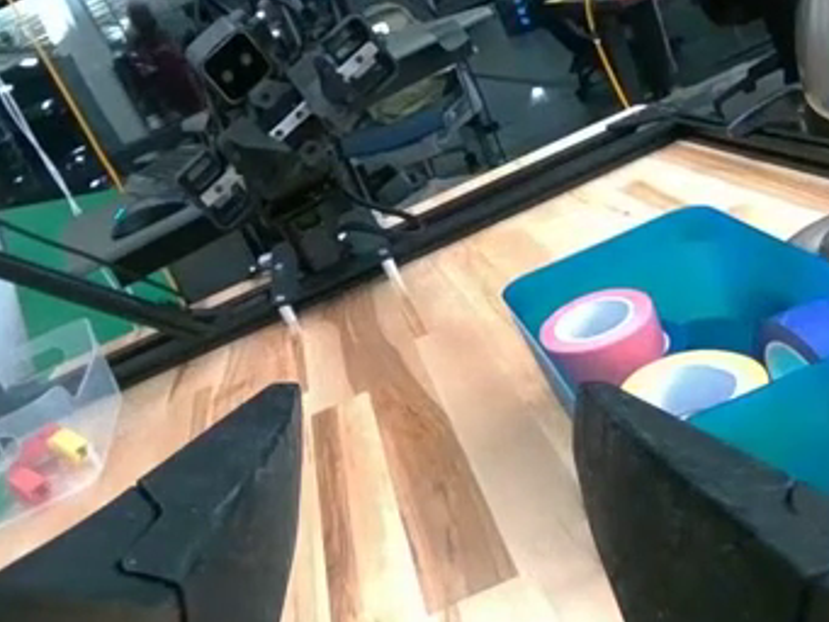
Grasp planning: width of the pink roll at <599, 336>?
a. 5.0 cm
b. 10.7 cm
a
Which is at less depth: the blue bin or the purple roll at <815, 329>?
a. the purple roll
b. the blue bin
b
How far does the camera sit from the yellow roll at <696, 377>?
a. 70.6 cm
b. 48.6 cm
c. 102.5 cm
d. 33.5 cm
d
